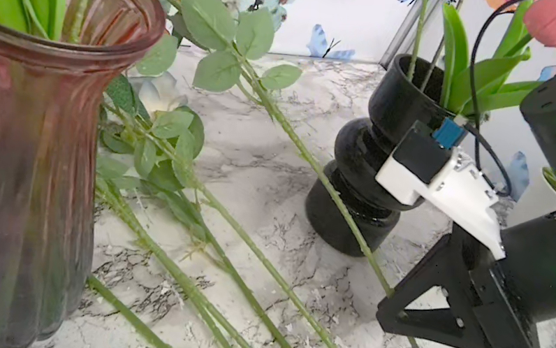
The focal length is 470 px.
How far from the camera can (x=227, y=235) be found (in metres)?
0.446

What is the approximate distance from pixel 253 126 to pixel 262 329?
0.830ft

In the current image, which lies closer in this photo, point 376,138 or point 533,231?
point 533,231

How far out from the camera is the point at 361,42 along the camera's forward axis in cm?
89.2

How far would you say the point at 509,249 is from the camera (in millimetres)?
305

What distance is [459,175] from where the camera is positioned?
1.036 ft

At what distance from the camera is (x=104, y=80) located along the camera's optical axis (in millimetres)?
207

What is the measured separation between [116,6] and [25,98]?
0.069m

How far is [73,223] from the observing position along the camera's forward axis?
261 mm

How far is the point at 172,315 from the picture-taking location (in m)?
0.369

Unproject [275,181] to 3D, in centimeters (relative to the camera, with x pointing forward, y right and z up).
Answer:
(53.1, -0.4, -0.5)

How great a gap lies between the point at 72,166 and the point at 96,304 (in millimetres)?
144

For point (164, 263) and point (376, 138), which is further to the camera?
point (376, 138)

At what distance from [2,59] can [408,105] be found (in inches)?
12.51

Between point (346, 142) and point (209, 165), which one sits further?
point (209, 165)

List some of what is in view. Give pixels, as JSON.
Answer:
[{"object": "pinkish glass vase", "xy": [23, 147]}]

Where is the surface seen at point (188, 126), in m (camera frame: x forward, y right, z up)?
(0.390, -0.076, 0.038)

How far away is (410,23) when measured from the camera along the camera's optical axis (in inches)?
35.87
